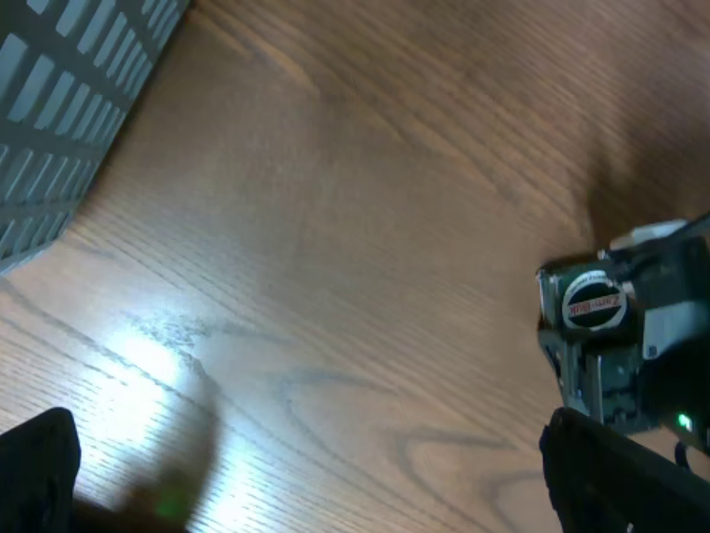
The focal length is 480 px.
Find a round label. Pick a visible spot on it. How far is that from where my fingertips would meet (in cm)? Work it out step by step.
Where the fingertips would meet: at (301, 437), depth ≈ 9.5 cm
Round label: at (593, 298), depth ≈ 33.4 cm
Ahead = object depth − fingertip depth = 33.4 − 9.5 = 23.9 cm
Right of the fingertips ≈ 20.2 cm
Down from the fingertips ≈ -1.2 cm
Total distance = √(ahead² + right² + down²) = √(23.9² + 20.2² + (-1.2)²) = 31.3 cm
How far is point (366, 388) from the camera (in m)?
0.398
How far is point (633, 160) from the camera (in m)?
0.395
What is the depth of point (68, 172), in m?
0.281
